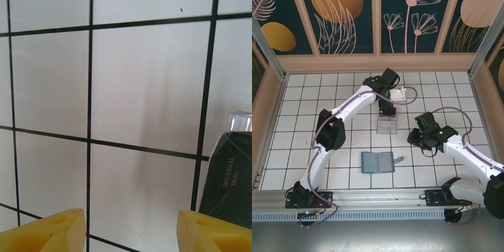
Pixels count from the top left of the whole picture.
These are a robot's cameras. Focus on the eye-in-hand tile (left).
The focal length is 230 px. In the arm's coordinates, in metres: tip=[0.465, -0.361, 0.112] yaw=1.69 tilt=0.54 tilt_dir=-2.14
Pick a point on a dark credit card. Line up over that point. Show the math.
Dark credit card: at (240, 178)
Spot straight below the gripper: (182, 165)
Error right in the image ~ 0.041 m
Error up in the image ~ 0.010 m (measured parallel to the ground, though from here the point appears below the landing spot)
Image right, in the arm's axes = (cos(yaw), sin(yaw)) = (cos(1.69), sin(1.69)) = (-0.119, 0.993)
Image up, in the arm's axes = (-sin(yaw), cos(yaw)) = (-0.993, -0.119)
Move = error right * image right + error up * image up = 0.041 * (-0.119, 0.993) + 0.010 * (-0.993, -0.119) = (-0.015, 0.040) m
Target = tip + move = (0.465, -0.361) + (-0.015, 0.040) = (0.450, -0.321) m
Distance to move = sqrt((-0.015)**2 + 0.040**2) = 0.043 m
Lined up to begin with (within 0.02 m)? 0.043 >= 0.02, so no
